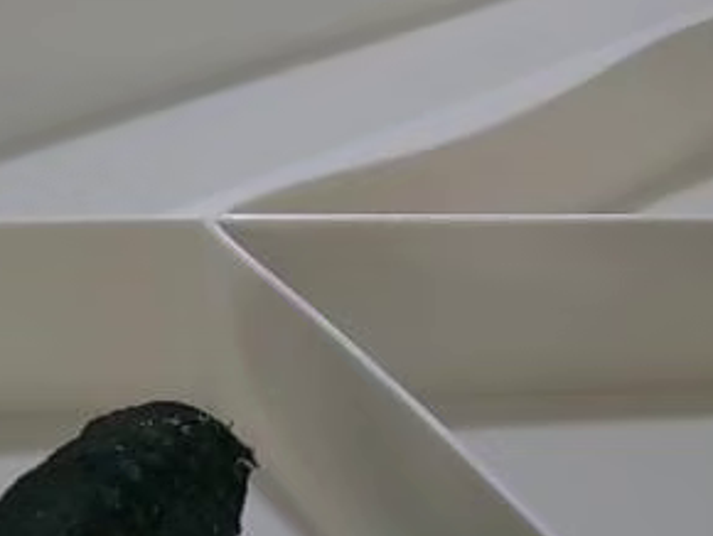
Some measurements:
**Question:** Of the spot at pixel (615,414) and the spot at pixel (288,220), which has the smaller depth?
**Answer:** spot at pixel (288,220)

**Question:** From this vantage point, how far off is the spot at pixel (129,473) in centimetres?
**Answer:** 8.2

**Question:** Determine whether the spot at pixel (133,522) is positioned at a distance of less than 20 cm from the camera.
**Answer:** yes

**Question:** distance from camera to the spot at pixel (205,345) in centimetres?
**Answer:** 13.7

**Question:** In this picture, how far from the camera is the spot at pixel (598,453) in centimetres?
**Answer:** 14.6

